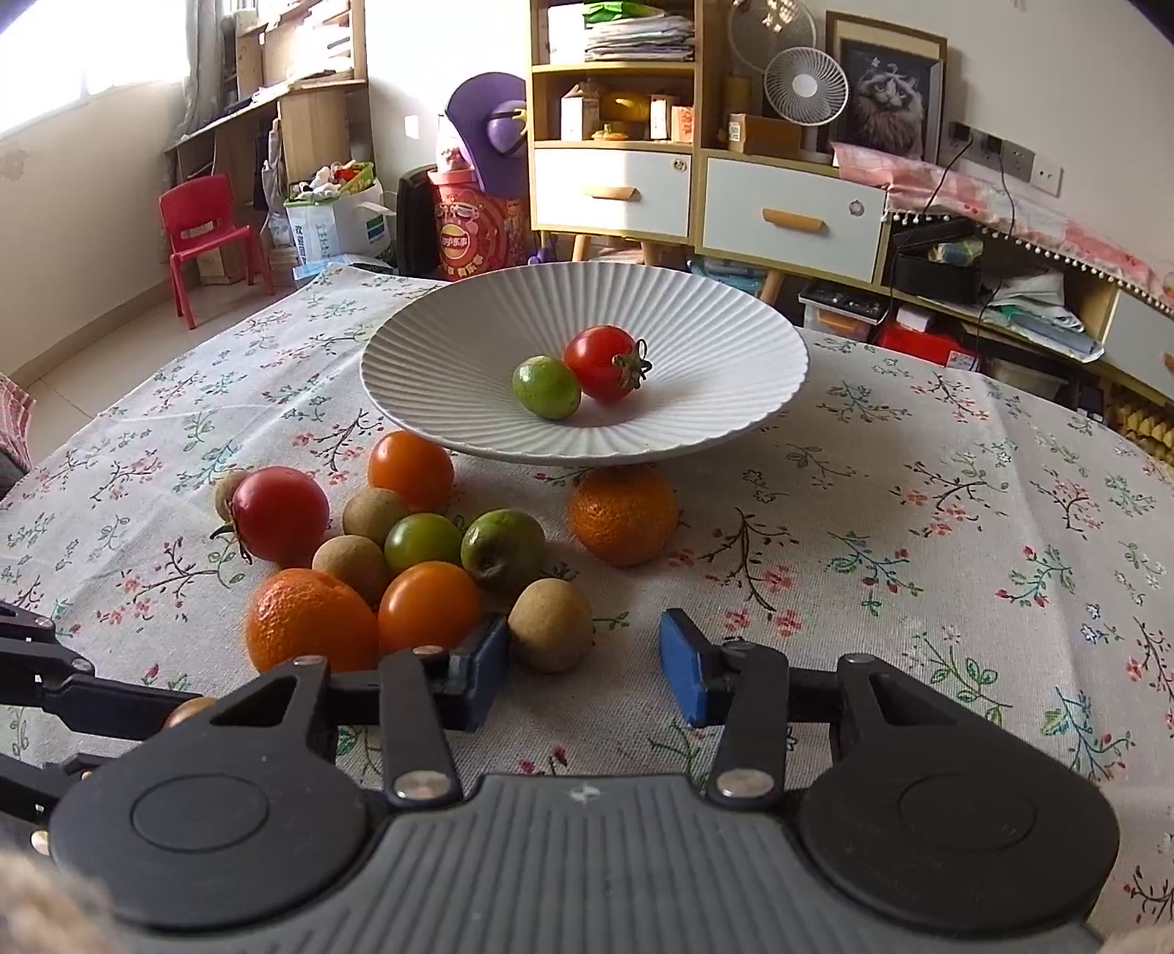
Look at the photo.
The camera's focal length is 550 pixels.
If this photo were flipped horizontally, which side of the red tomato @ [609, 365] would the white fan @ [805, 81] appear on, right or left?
Left
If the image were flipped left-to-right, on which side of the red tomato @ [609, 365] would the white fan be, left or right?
Left
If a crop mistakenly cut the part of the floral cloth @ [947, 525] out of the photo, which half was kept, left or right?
Left
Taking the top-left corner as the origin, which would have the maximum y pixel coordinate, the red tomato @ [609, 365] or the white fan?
The red tomato
